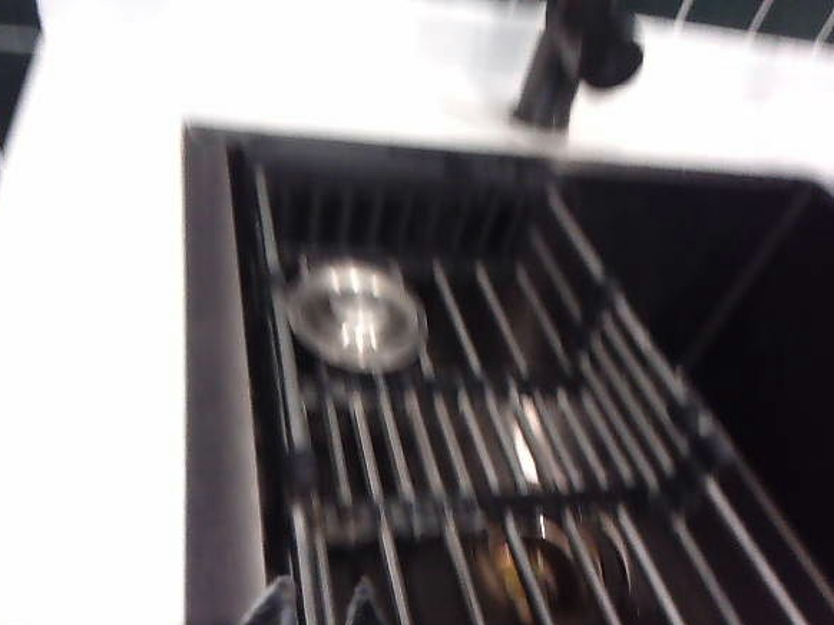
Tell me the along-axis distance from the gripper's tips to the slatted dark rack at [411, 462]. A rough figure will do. Close to 20 cm.
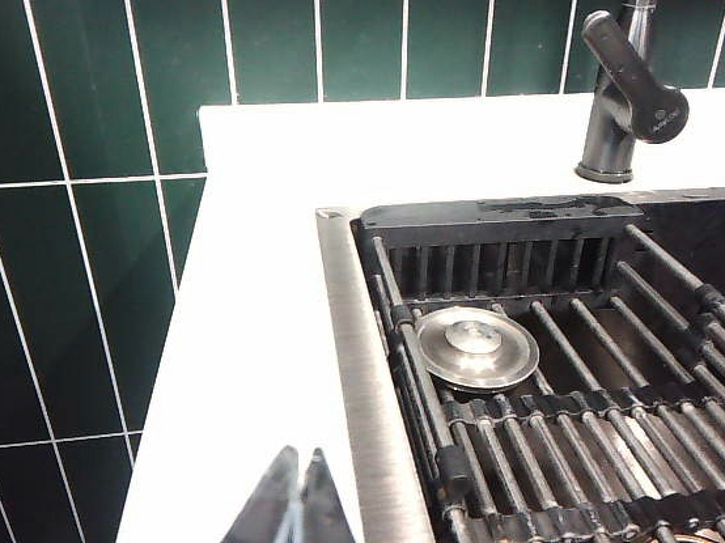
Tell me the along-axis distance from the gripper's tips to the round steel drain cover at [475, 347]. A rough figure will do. Close to 24 cm.
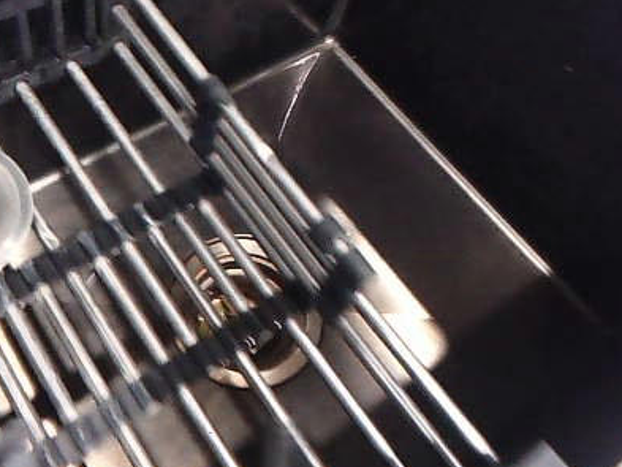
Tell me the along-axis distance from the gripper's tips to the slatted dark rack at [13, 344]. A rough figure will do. Close to 19 cm.
